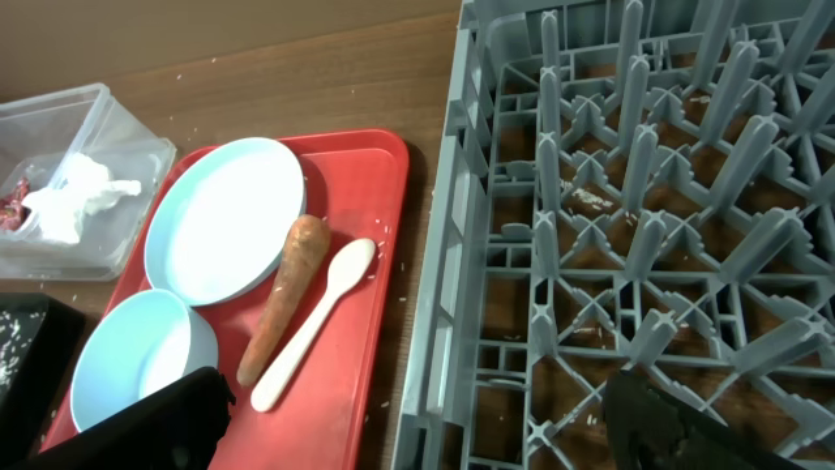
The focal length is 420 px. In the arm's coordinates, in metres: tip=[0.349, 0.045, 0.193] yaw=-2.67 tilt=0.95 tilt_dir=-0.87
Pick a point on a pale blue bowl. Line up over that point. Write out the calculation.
Pale blue bowl: pixel (151, 344)
Going straight down, the gripper lands at: (508, 433)
Error right in the picture ≈ -0.308 m
Error up in the picture ≈ 0.074 m
Picture right, in the arm's axes = (cos(yaw), sin(yaw)) = (cos(-2.67), sin(-2.67)) = (-0.891, -0.454)
Picture up, in the arm's axes = (-sin(yaw), cos(yaw)) = (0.454, -0.891)
Move = error right · picture right + error up · picture up = -0.308 · (-0.891, -0.454) + 0.074 · (0.454, -0.891) = (0.308, 0.074) m
Goal = tip + move = (0.349, 0.045) + (0.308, 0.074) = (0.657, 0.119) m
Length of the move = √(0.308² + 0.074²) = 0.317 m
Lined up before moving (within 0.02 m)? 0.317 ≥ 0.02, so no
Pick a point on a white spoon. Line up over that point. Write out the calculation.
White spoon: pixel (352, 260)
Going straight down, the gripper lands at: (508, 433)
Error right in the picture ≈ -0.116 m
Error up in the picture ≈ 0.132 m
Picture right, in the arm's axes = (cos(yaw), sin(yaw)) = (cos(-2.67), sin(-2.67)) = (-0.891, -0.454)
Picture up, in the arm's axes = (-sin(yaw), cos(yaw)) = (0.454, -0.891)
Move = error right · picture right + error up · picture up = -0.116 · (-0.891, -0.454) + 0.132 · (0.454, -0.891) = (0.163, -0.065) m
Goal = tip + move = (0.349, 0.045) + (0.163, -0.065) = (0.512, -0.020) m
Length of the move = √(0.163² + (-0.065)²) = 0.175 m
Lined up before moving (within 0.02 m)? 0.175 ≥ 0.02, so no
